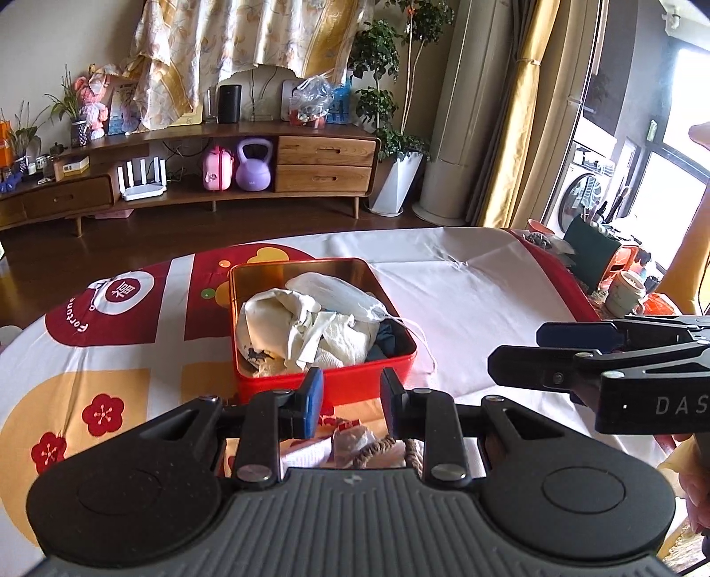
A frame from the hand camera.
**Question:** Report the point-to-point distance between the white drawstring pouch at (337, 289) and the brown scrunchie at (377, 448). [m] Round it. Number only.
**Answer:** 0.18

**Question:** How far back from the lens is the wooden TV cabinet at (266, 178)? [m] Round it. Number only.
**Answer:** 1.50

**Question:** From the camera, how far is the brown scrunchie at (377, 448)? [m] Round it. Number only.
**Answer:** 0.26

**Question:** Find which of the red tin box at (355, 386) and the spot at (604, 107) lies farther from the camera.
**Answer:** spot at (604, 107)

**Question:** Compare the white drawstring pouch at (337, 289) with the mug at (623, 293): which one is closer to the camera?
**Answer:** white drawstring pouch

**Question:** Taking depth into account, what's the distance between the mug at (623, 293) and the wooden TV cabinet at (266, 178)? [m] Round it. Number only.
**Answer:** 1.49

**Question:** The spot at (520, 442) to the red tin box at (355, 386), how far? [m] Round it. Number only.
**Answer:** 0.26

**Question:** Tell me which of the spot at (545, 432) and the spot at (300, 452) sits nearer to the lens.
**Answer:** spot at (545, 432)

